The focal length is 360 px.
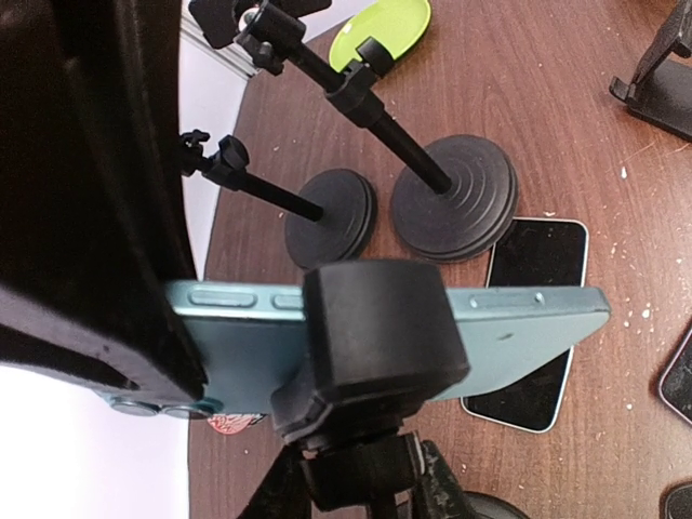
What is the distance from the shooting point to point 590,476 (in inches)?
7.03

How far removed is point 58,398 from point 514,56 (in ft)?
2.109

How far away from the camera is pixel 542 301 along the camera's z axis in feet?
0.246

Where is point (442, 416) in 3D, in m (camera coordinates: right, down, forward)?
(0.066, 0.110, 0.254)

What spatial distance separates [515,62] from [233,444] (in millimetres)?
514

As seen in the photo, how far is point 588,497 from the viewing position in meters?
0.174

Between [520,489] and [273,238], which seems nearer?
[520,489]

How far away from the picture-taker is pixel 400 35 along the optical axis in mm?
383

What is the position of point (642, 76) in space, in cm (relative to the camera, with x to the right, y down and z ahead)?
(21.6, -14.6, 18.7)

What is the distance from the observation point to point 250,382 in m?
0.078

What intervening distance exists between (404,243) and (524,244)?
0.098m

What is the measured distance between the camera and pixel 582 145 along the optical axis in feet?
0.775

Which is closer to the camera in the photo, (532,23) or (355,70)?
(355,70)

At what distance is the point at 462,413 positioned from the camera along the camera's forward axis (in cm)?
24.6

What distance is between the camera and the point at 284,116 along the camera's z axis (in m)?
0.487

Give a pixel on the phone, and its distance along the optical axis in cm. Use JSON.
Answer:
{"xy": [519, 325], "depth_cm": 7.4}

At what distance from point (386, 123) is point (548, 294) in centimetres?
16.3

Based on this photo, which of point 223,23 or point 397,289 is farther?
point 223,23
